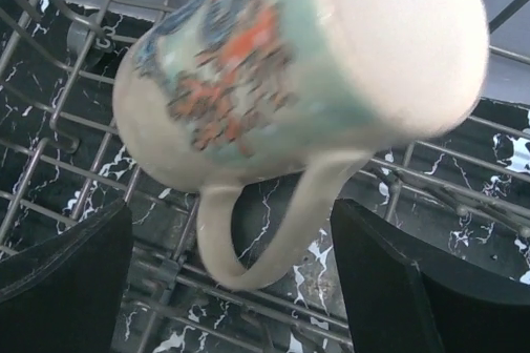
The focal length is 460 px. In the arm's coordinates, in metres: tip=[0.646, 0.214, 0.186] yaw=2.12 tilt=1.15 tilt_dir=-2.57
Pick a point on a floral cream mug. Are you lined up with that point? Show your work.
Floral cream mug: at (285, 73)
Spot straight below the gripper: (233, 214)
Gap right in the image ≈ 0.015 m
Gap up in the image ≈ 0.024 m
Image right, in the arm's axes = (cos(yaw), sin(yaw)) = (cos(2.12), sin(2.12)) = (-0.522, 0.853)
Image up, in the arm's axes = (-sin(yaw), cos(yaw)) = (-0.853, -0.522)
Move = gap right × image right + gap up × image up = 0.015 × (-0.522, 0.853) + 0.024 × (-0.853, -0.522) = (-0.028, 0.000) m
Target = tip + move = (0.646, 0.214) + (-0.028, 0.000) = (0.618, 0.214) m
Length of the move = √((-0.028)² + 0.000²) = 0.028 m
Lined up (within 0.02 m)? 0.028 ≥ 0.02, so no
